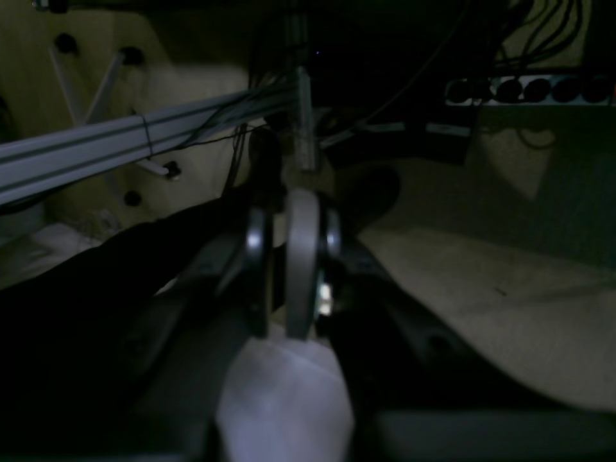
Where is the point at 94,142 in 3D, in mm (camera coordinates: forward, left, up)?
(460, 293, 120)

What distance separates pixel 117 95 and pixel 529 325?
1.693 meters

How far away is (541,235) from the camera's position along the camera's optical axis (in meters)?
0.813

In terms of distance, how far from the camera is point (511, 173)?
2.604 feet

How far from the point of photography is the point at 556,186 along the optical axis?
761 mm

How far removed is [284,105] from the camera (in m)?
0.901

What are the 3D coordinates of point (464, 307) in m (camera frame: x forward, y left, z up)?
(0.978, -0.427, -0.211)

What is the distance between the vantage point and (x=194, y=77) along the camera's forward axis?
3.922 feet

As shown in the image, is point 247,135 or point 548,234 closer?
point 548,234

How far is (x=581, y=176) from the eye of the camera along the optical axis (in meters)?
0.732

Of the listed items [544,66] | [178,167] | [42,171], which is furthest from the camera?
[178,167]

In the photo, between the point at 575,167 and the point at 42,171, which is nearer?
the point at 42,171

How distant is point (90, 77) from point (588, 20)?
68.08 inches

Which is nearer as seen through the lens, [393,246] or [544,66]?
[544,66]

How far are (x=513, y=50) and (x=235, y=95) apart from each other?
0.543 m

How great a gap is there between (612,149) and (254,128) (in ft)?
2.911

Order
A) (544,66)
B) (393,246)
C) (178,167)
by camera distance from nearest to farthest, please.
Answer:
(544,66) < (393,246) < (178,167)

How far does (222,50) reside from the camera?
109.1 centimetres

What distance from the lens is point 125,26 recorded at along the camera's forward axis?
1272mm

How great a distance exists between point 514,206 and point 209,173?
3.454 ft

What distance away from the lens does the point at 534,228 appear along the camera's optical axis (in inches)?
31.99

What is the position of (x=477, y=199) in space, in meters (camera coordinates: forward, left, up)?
(0.854, -0.401, 0.074)

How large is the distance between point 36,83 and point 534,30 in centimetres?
221.1
